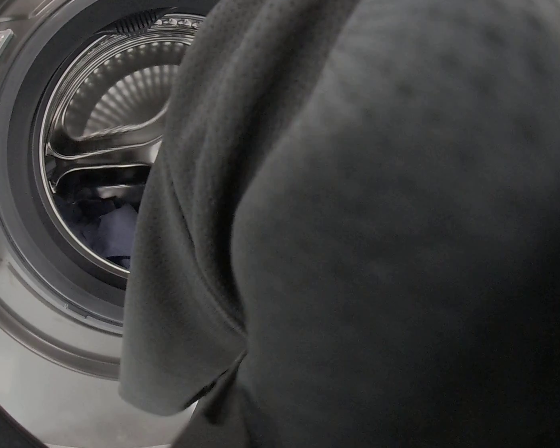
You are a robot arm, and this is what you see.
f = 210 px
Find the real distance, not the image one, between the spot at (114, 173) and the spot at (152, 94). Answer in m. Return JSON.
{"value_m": 0.166}
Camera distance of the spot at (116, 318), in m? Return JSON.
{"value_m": 0.137}
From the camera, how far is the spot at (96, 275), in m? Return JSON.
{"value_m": 0.159}
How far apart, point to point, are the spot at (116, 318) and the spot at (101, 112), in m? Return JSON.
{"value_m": 0.372}
